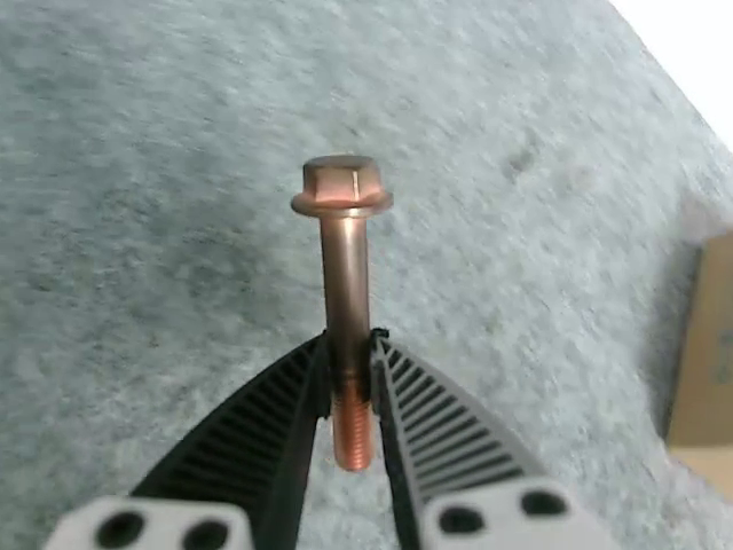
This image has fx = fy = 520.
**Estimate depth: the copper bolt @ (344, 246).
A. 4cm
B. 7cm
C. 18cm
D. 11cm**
D

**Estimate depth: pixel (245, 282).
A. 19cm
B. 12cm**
A

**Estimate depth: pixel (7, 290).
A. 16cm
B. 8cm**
A

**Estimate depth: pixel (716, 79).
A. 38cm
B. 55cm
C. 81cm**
A

